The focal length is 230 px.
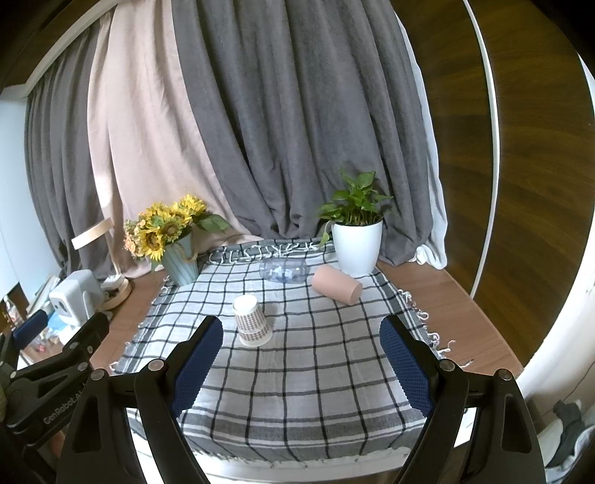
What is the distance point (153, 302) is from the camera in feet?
2.069

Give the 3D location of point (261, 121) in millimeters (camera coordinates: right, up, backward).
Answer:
(-116, 402, -596)

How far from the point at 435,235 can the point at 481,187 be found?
0.787 feet

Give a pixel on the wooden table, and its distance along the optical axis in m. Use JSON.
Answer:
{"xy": [446, 309], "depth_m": 0.463}

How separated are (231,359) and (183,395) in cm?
40.3

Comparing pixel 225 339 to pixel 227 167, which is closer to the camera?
pixel 225 339

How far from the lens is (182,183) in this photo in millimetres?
681

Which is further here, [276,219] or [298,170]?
[276,219]

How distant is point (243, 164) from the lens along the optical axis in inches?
25.24

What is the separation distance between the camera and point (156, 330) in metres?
0.500

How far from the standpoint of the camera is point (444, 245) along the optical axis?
0.581m

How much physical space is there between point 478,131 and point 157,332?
0.930 m

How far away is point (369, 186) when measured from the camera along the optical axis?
0.588 metres

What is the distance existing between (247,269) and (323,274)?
12.03 inches

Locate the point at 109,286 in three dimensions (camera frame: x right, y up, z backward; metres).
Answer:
(-0.725, -0.117, -0.641)

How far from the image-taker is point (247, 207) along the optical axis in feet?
2.413

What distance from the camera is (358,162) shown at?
23.78 inches

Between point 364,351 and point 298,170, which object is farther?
point 298,170
